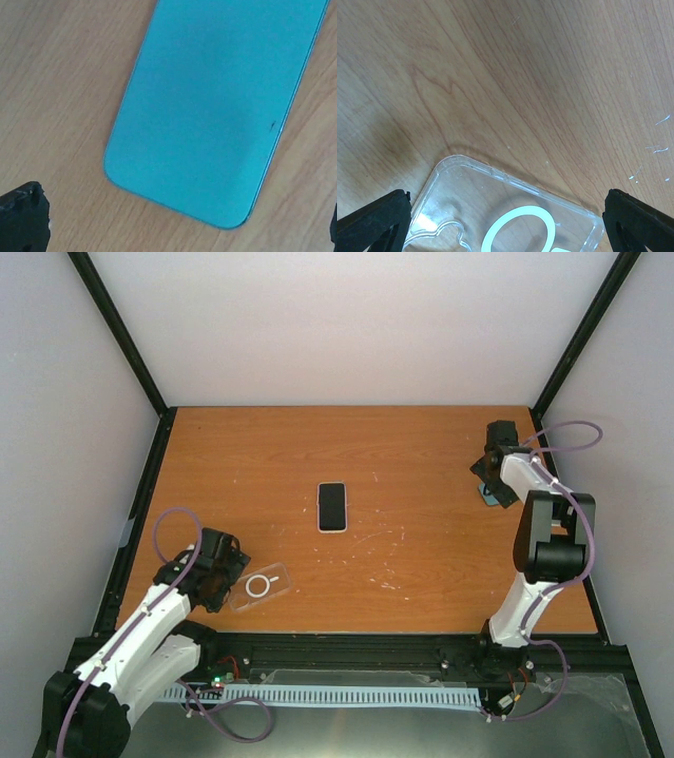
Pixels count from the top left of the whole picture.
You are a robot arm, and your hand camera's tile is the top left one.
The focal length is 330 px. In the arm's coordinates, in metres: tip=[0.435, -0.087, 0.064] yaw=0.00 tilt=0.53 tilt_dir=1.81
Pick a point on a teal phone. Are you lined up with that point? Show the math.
Teal phone: pixel (225, 58)
Spot straight below the gripper: (208, 165)
Error right in the picture ≈ 0.007 m
Error up in the picture ≈ 0.048 m
Picture right, in the arm's axes = (cos(yaw), sin(yaw)) = (cos(0.00), sin(0.00)) = (1.000, 0.000)
Picture up, in the arm's axes = (-sin(yaw), cos(yaw)) = (0.000, 1.000)
Move = error right · picture right + error up · picture up = 0.007 · (1.000, 0.000) + 0.048 · (0.000, 1.000) = (0.007, 0.048) m
Goal = tip + move = (0.435, -0.087) + (0.007, 0.048) = (0.442, -0.039) m
Length of the move = √(0.007² + 0.048²) = 0.049 m
Lined up (within 0.02 m)? 0.049 ≥ 0.02, so no
